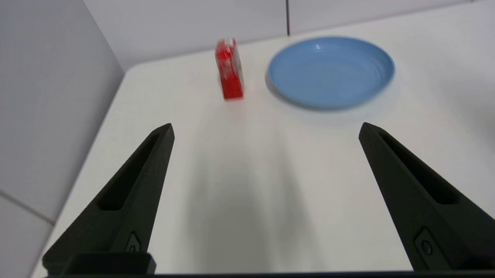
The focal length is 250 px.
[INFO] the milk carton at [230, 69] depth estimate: 15in
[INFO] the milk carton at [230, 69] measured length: 4in
